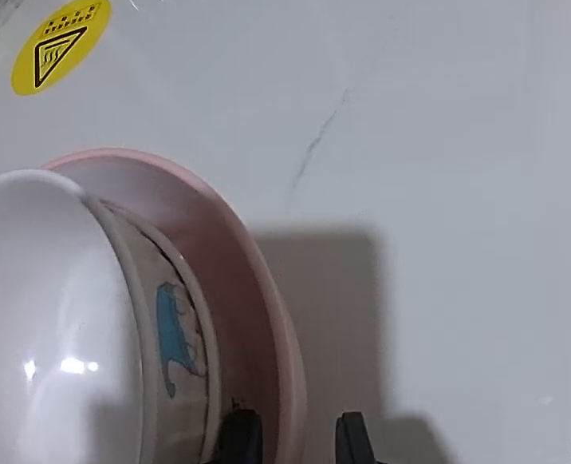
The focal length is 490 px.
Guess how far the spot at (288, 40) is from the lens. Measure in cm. The depth of the spot at (288, 40) is 24.7 cm.
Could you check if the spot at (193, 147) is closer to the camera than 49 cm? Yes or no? Yes
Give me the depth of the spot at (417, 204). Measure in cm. From the lens, the spot at (417, 204) is about 19.1 cm away.
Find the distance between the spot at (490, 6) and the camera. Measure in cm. The distance between the lens and the spot at (490, 6) is 21.8 cm.
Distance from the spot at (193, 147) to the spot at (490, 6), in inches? The distance separating the spot at (490, 6) and the spot at (193, 147) is roughly 6.6 in.
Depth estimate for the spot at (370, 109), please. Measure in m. The spot at (370, 109) lies at roughly 0.215 m from the camera.
